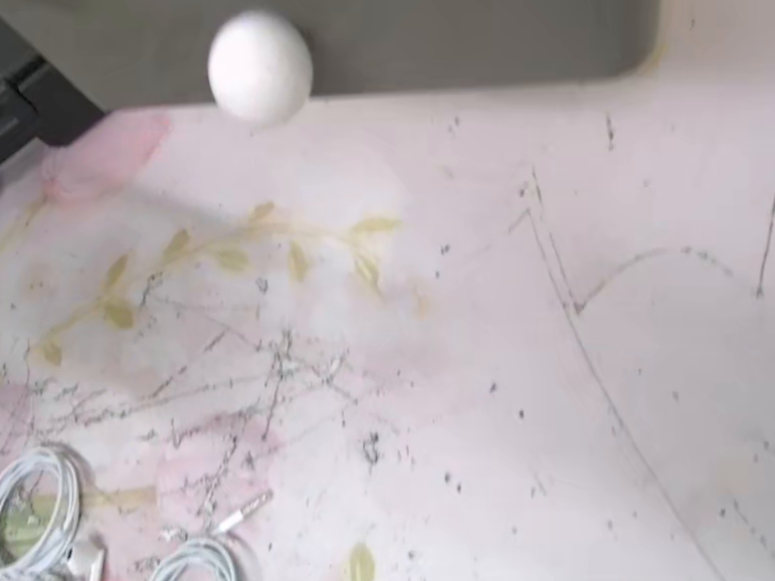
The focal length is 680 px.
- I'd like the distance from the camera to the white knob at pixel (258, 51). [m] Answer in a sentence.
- The z-distance from the camera to the white knob at pixel (258, 51) is 0.179 m.
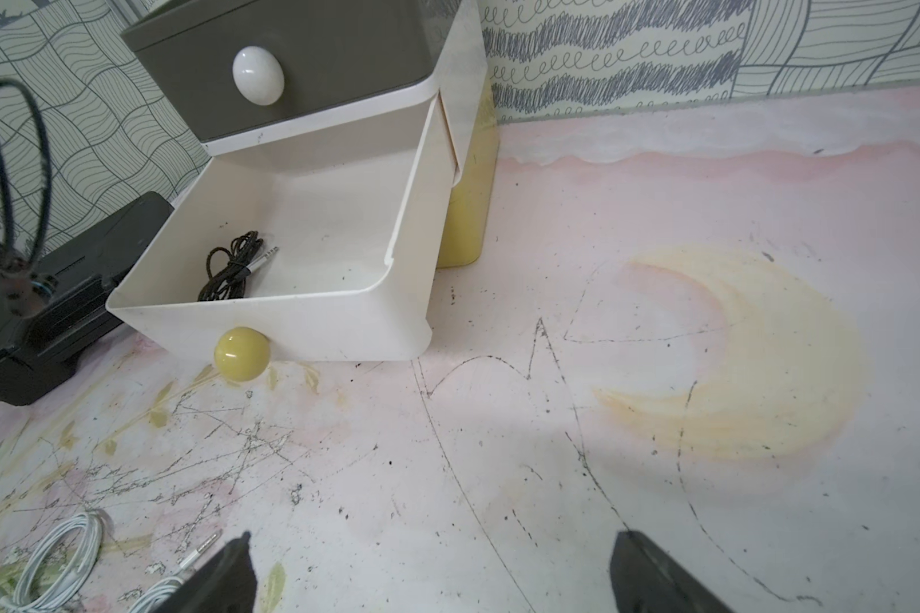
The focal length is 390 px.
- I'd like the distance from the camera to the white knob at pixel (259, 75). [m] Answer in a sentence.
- The z-distance from the camera to the white knob at pixel (259, 75) is 0.228 m.
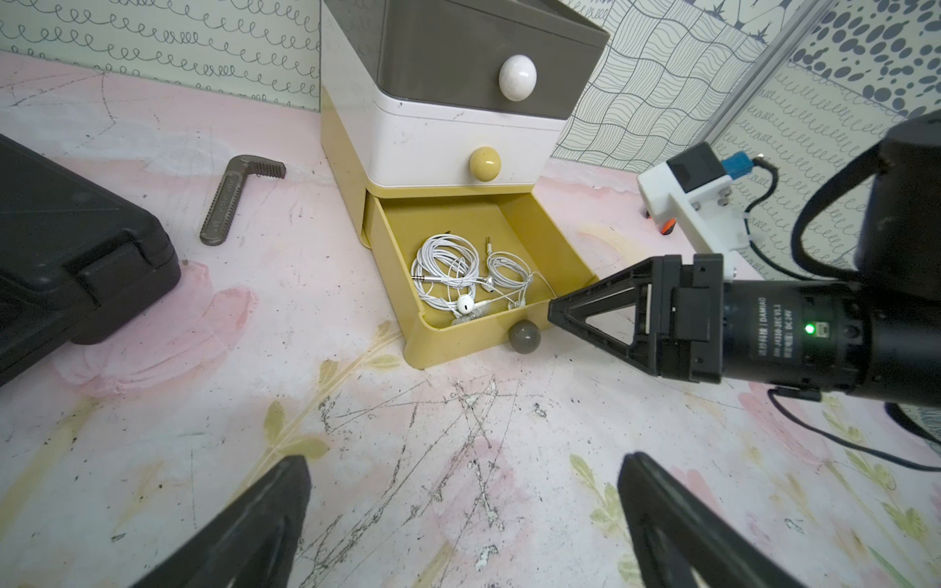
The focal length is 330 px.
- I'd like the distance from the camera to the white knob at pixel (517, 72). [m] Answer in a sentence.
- The z-distance from the camera to the white knob at pixel (517, 72) is 0.244 m.
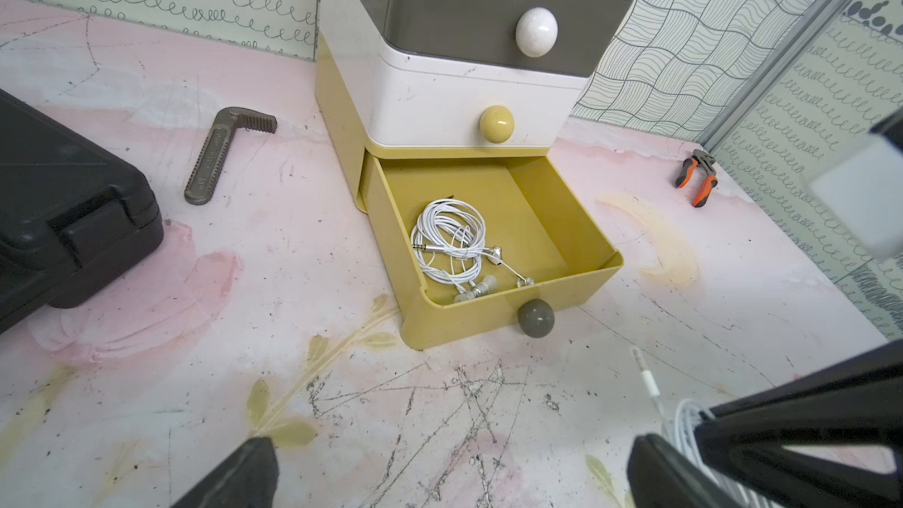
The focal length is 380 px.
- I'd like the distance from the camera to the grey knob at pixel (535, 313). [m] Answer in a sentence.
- The z-distance from the camera to the grey knob at pixel (535, 313) is 0.290 m.
